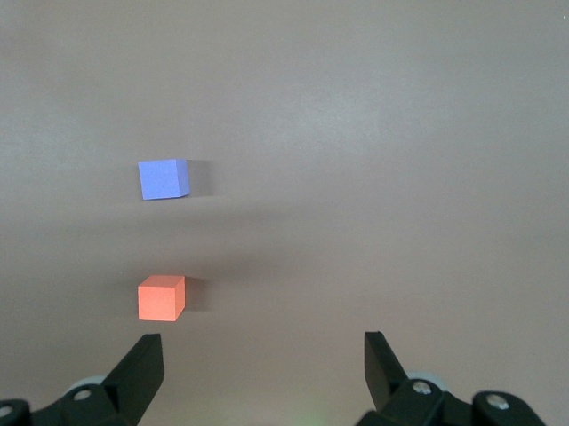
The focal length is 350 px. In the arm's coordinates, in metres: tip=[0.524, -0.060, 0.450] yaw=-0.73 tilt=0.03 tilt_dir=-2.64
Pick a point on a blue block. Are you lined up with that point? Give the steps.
Blue block: pixel (164, 179)
Where the gripper would land: (280, 212)
Error right in the picture ≈ -0.179 m
Error up in the picture ≈ 0.062 m
Picture right, in the arm's axes = (cos(yaw), sin(yaw)) = (cos(-0.73), sin(-0.73)) = (0.745, -0.667)
Picture up, in the arm's axes = (-sin(yaw), cos(yaw)) = (0.667, 0.745)
Move = error right × picture right + error up × picture up = -0.179 × (0.745, -0.667) + 0.062 × (0.667, 0.745) = (-0.092, 0.166) m
Target = tip + move = (0.524, -0.060) + (-0.092, 0.166) = (0.432, 0.106) m
Length of the move = √((-0.092)² + 0.166²) = 0.190 m
Lined up (within 0.02 m)? 0.190 ≥ 0.02, so no
